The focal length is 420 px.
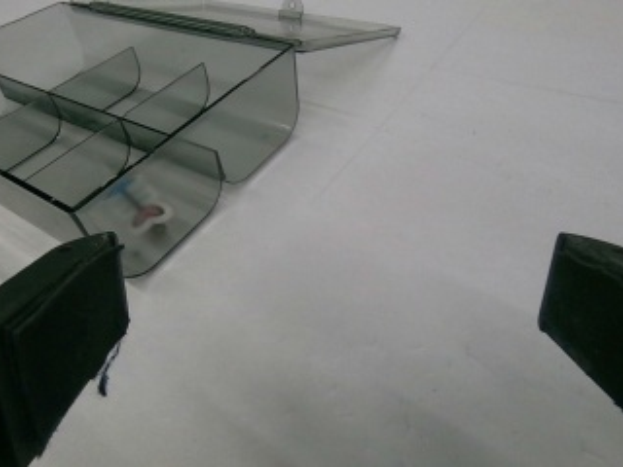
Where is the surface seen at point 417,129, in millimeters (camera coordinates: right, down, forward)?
(52, -52, 212)

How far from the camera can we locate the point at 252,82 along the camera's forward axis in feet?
0.554

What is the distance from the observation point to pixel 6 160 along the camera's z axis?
20.8 cm

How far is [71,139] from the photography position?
225 mm

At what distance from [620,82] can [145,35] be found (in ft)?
0.858

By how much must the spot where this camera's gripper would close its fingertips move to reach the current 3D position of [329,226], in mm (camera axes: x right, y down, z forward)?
(2, -9, 57)

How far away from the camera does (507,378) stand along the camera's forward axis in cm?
12.5

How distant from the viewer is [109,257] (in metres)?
0.078

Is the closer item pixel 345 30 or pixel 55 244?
pixel 55 244

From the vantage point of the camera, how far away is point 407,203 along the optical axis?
176 mm

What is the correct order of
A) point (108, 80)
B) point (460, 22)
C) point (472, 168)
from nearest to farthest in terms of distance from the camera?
point (472, 168) < point (108, 80) < point (460, 22)

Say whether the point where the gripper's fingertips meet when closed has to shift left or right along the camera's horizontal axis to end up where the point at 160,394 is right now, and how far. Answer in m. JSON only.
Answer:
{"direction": "left", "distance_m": 0.051}

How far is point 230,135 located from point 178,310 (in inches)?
2.83

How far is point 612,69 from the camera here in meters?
0.240

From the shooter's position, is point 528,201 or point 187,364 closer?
point 187,364

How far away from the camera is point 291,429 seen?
4.66 inches

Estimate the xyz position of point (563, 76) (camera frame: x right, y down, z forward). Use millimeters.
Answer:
(139, -87, 238)

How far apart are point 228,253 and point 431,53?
0.627 feet

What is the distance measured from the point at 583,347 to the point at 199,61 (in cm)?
21.5

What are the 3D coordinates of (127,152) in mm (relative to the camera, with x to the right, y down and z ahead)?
(-90, -39, 203)

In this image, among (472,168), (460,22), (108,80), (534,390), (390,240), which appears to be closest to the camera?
(534,390)

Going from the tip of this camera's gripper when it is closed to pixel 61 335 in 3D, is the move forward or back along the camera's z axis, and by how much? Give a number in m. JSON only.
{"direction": "back", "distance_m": 0.048}

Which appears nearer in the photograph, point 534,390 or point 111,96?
point 534,390

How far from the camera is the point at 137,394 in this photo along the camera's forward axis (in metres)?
0.128

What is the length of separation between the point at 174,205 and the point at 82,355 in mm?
94

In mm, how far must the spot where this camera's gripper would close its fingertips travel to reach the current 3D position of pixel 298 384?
42

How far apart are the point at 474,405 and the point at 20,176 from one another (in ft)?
0.739
